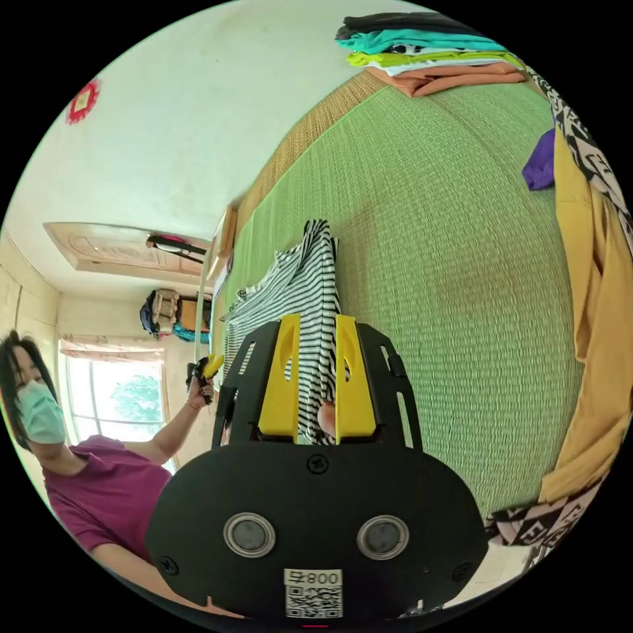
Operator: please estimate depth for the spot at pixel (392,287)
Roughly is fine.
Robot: ~0.21 m.
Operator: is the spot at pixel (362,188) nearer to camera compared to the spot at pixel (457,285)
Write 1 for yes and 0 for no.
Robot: 0
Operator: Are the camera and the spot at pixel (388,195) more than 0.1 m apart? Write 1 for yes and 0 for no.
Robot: 1
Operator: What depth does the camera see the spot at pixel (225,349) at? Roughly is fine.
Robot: ~0.77 m.
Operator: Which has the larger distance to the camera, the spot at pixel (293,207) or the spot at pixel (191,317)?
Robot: The spot at pixel (191,317).
